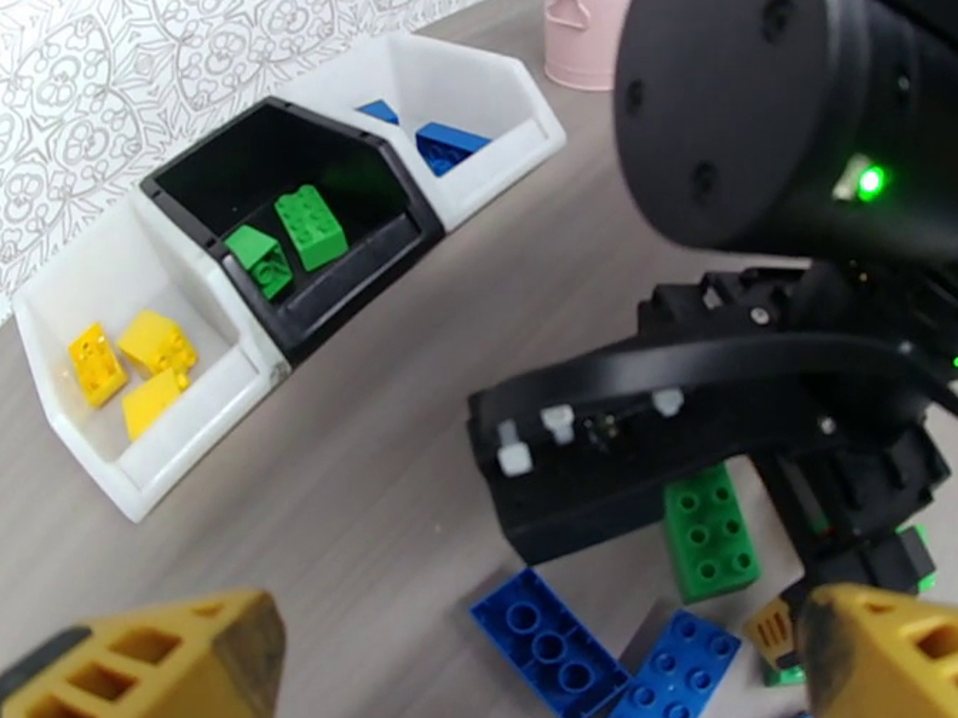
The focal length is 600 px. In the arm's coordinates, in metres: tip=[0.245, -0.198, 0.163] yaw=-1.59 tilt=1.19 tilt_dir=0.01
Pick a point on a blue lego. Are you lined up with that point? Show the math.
Blue lego: at (555, 653)
Going straight down, the gripper lands at: (551, 705)
Offset right in the image ≈ 0.002 m
Offset up in the image ≈ 0.022 m
Image right, in the arm's axes = (cos(yaw), sin(yaw)) = (cos(-1.59), sin(-1.59)) = (-0.019, -1.000)
Image up, in the arm's axes = (-sin(yaw), cos(yaw)) = (1.000, -0.019)
Move = offset right × image right + offset up × image up = 0.002 × (-0.019, -1.000) + 0.022 × (1.000, -0.019) = (0.022, -0.002) m
Target = tip + move = (0.245, -0.198) + (0.022, -0.002) = (0.267, -0.200) m
Distance to move = √(0.022² + (-0.002)²) = 0.022 m
Lined up (within 0.02 m)? 0.022 ≥ 0.02, so no
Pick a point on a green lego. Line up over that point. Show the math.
Green lego: at (314, 230)
Going straight down, the gripper lands at: (551, 705)
Offset right in the image ≈ -0.147 m
Offset up in the image ≈ 0.269 m
Image right, in the arm's axes = (cos(yaw), sin(yaw)) = (cos(-1.59), sin(-1.59)) = (-0.019, -1.000)
Image up, in the arm's axes = (-sin(yaw), cos(yaw)) = (1.000, -0.019)
Move = offset right × image right + offset up × image up = -0.147 × (-0.019, -1.000) + 0.269 × (1.000, -0.019) = (0.272, 0.142) m
Target = tip + move = (0.245, -0.198) + (0.272, 0.142) = (0.517, -0.056) m
Distance to move = √(0.272² + 0.142²) = 0.307 m
Lined up already (within 0.02 m)? 0.307 ≥ 0.02, so no
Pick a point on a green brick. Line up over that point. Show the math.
Green brick: at (709, 544)
Going straight down, the gripper lands at: (551, 705)
Offset right in the image ≈ 0.067 m
Offset up in the image ≈ 0.063 m
Image right, in the arm's axes = (cos(yaw), sin(yaw)) = (cos(-1.59), sin(-1.59)) = (-0.019, -1.000)
Image up, in the arm's axes = (-sin(yaw), cos(yaw)) = (1.000, -0.019)
Move = offset right × image right + offset up × image up = 0.067 × (-0.019, -1.000) + 0.063 × (1.000, -0.019) = (0.062, -0.068) m
Target = tip + move = (0.245, -0.198) + (0.062, -0.068) = (0.307, -0.266) m
Distance to move = √(0.062² + (-0.068)²) = 0.092 m
Lined up already (within 0.02 m)? 0.092 ≥ 0.02, so no
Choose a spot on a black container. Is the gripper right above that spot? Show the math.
Black container: at (278, 148)
Going straight down, the gripper lands at: (551, 705)
Offset right in the image ≈ -0.194 m
Offset up in the image ≈ 0.344 m
Image right, in the arm's axes = (cos(yaw), sin(yaw)) = (cos(-1.59), sin(-1.59)) = (-0.019, -1.000)
Image up, in the arm's axes = (-sin(yaw), cos(yaw)) = (1.000, -0.019)
Move = offset right × image right + offset up × image up = -0.194 × (-0.019, -1.000) + 0.344 × (1.000, -0.019) = (0.348, 0.187) m
Target = tip + move = (0.245, -0.198) + (0.348, 0.187) = (0.593, -0.011) m
Distance to move = √(0.348² + 0.187²) = 0.395 m
Lined up (within 0.02 m)? 0.395 ≥ 0.02, so no
